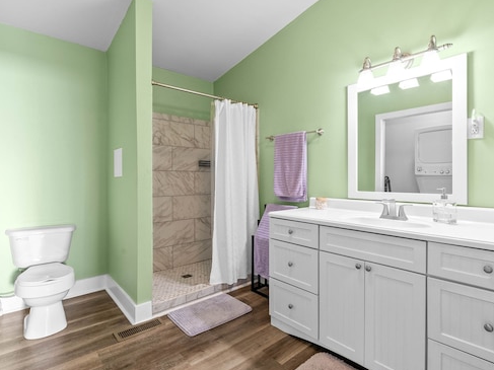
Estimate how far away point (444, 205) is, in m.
1.596
